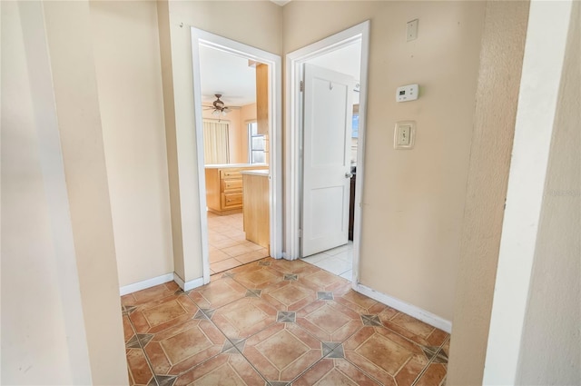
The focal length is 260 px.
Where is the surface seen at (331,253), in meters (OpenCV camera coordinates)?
(0.45, 0.66, 2.82)

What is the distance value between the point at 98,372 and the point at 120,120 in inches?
64.8

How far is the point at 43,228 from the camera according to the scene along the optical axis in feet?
2.00

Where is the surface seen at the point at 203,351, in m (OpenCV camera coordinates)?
(-0.48, 0.88, 1.43)

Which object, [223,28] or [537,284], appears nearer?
[537,284]

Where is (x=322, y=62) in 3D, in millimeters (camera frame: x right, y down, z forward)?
(339, -1375, 2721)

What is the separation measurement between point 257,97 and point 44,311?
258 centimetres

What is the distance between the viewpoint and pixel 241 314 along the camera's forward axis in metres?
1.77

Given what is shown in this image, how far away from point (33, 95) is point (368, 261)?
198 centimetres

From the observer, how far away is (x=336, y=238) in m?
2.95

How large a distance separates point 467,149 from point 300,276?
5.23 ft

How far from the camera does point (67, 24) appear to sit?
2.16 feet

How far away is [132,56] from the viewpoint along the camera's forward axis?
1843 mm

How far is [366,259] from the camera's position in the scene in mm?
2006

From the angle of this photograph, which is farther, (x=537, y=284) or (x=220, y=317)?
(x=220, y=317)

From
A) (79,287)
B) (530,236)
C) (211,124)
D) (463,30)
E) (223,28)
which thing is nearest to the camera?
(530,236)

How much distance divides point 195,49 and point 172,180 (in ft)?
3.30

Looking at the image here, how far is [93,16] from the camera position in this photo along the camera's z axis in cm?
167

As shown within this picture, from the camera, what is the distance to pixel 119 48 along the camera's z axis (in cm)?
179

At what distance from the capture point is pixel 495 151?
20.1 inches

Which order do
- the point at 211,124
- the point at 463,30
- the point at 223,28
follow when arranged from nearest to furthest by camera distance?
the point at 463,30 → the point at 223,28 → the point at 211,124

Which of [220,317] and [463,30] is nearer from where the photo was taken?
[463,30]

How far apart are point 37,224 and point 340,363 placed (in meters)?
1.40
